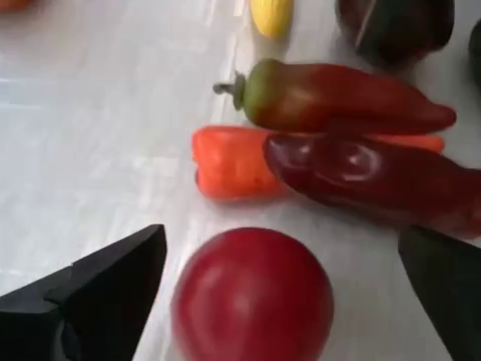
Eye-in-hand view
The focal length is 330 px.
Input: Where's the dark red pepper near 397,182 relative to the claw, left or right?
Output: Right.
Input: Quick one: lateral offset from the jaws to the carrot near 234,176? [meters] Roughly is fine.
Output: Left: 0.02m.
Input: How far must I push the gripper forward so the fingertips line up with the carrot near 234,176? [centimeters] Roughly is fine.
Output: About 6cm.
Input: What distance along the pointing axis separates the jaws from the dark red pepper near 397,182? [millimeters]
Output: About 42mm.
